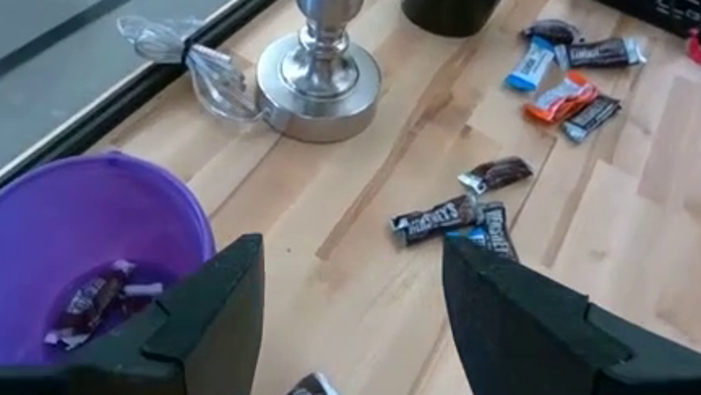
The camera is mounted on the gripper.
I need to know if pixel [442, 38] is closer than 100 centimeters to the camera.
yes
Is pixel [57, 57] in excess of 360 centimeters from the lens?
no
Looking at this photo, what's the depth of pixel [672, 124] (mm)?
603 millimeters
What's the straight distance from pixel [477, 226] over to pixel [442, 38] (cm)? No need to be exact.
27 centimeters
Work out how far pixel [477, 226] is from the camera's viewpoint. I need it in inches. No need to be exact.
19 inches
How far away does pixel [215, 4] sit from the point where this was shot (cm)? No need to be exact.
190 centimeters
